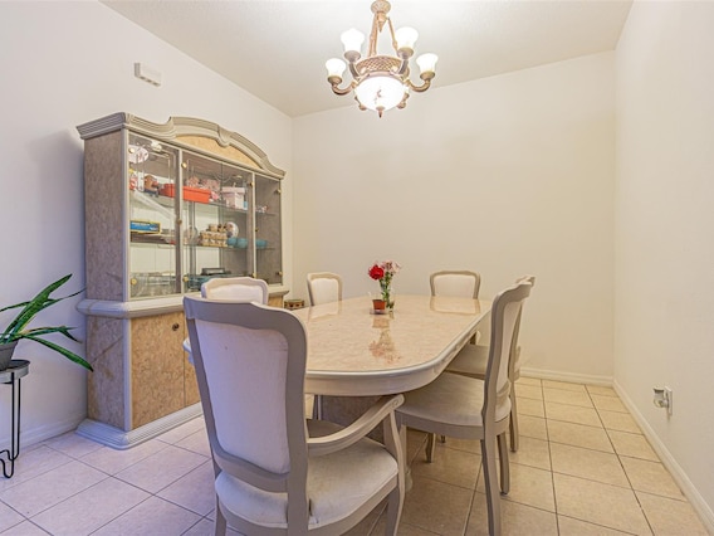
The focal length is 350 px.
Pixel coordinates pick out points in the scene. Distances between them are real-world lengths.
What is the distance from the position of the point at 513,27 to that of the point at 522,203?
1.40 metres

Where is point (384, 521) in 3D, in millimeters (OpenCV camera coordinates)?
(111, 1044, 1432)

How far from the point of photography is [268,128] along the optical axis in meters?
4.01

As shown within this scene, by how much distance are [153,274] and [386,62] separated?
2.02 m

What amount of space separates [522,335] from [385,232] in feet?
5.59

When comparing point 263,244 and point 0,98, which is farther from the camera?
point 263,244

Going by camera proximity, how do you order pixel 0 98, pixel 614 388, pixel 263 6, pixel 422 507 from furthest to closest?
pixel 614 388 > pixel 263 6 > pixel 0 98 > pixel 422 507

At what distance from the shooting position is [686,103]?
5.38 ft

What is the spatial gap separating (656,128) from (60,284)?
11.8ft

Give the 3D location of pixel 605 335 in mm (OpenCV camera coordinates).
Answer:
(2120, 575, 2957)

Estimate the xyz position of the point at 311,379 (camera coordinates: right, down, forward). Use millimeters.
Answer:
(-130, 316, 989)

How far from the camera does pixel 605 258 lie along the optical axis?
116 inches

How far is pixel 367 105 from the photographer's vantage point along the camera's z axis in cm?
226

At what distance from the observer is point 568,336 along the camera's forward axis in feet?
10.1

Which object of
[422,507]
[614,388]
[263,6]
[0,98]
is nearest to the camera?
[422,507]

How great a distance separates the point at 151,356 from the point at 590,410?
303cm

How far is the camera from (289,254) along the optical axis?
4377mm

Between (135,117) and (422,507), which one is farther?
(135,117)

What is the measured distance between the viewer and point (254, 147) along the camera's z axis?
3.20m

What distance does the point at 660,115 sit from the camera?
6.41 ft

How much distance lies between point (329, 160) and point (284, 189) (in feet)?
2.20

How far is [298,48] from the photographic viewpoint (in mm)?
2918
